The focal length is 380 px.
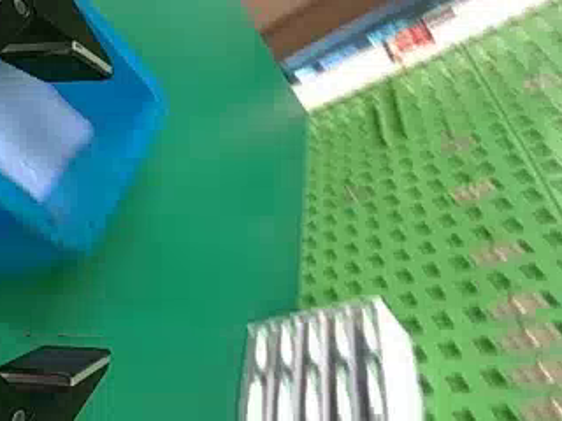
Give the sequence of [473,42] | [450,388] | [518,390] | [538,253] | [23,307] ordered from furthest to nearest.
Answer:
[473,42] > [538,253] > [450,388] > [518,390] > [23,307]

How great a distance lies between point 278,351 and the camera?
21.41 inches

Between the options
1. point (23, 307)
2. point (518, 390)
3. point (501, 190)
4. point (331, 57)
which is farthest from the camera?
point (331, 57)

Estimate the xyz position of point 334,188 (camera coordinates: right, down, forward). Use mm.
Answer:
(134, -55, 950)

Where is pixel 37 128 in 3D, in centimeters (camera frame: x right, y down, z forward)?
(-25.0, -8.4, 39.5)

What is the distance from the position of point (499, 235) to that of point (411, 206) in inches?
7.28

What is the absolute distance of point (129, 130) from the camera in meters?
0.413

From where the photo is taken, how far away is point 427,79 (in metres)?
1.033

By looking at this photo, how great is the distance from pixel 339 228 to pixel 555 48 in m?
0.647

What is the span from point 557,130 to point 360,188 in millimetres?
403

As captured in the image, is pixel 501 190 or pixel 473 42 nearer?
pixel 501 190

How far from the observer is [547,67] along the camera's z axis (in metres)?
0.825

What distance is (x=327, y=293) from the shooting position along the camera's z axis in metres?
0.758

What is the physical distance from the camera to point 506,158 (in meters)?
0.731

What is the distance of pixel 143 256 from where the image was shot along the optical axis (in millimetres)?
471

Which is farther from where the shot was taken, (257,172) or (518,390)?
(257,172)

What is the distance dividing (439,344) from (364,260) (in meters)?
0.225

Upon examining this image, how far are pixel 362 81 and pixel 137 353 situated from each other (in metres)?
1.287

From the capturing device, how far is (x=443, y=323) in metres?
0.605

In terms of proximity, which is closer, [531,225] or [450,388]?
[450,388]

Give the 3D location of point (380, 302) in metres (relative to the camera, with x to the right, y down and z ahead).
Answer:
(0.137, 0.128, 0.519)

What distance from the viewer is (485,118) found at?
0.827m

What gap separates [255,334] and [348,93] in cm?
88.1
